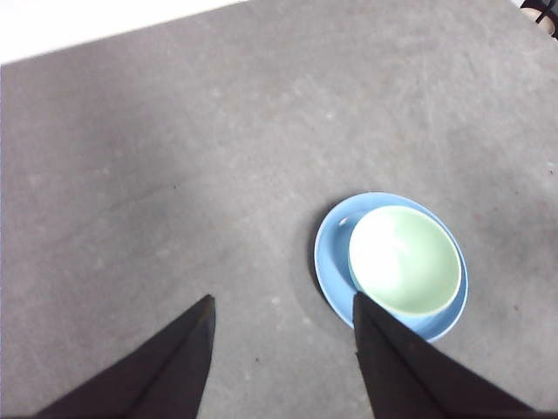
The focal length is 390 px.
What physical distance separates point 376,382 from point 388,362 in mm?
14

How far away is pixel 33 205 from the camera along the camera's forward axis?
1.558ft

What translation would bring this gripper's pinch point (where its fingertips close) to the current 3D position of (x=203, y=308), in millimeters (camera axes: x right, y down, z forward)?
(-24, -2, -13)

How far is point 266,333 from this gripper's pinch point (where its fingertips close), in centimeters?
35.0

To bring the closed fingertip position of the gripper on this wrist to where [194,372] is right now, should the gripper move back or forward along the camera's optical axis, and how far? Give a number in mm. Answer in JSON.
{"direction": "back", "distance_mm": 21}

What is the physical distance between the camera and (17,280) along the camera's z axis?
0.43 meters

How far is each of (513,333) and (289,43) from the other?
553 millimetres

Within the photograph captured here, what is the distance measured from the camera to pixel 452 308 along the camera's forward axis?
19.33 inches

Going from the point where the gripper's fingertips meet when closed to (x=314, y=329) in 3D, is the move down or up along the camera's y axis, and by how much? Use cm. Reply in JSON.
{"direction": "down", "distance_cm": 11.1}

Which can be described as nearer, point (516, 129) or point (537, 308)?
point (537, 308)

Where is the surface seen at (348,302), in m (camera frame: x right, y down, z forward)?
(0.077, 0.114, 0.487)

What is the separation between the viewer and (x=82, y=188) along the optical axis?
495mm

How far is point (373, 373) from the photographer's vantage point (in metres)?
0.10

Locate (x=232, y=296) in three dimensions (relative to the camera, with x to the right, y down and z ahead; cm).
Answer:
(-6.3, 10.2, 46.7)

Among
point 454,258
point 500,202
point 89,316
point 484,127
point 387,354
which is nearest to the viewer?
point 387,354

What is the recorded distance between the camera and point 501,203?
601mm

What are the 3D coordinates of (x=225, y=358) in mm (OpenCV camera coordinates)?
(-66, 162, 434)

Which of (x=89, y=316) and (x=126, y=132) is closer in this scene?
(x=89, y=316)

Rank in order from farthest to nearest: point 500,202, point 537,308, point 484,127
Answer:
point 484,127 → point 500,202 → point 537,308

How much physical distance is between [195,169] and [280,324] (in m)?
0.23

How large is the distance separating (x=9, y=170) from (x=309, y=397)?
0.45 metres

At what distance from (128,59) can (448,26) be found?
0.59 meters

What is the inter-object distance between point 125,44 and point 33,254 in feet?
1.14

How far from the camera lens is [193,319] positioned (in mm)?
103

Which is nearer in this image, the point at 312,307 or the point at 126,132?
the point at 312,307

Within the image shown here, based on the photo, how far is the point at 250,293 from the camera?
0.47 metres

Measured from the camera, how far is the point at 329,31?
2.318 ft
